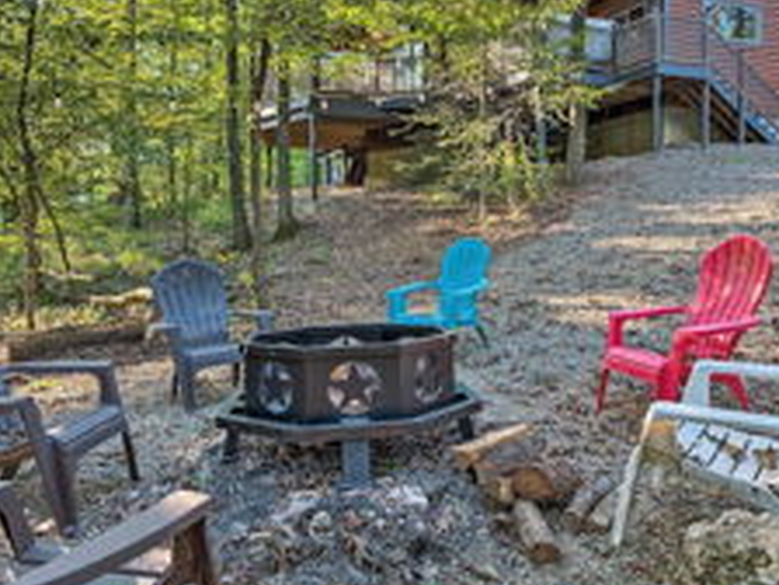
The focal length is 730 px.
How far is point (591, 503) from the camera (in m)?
2.893
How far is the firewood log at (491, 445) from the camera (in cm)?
309.4
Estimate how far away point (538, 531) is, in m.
2.688
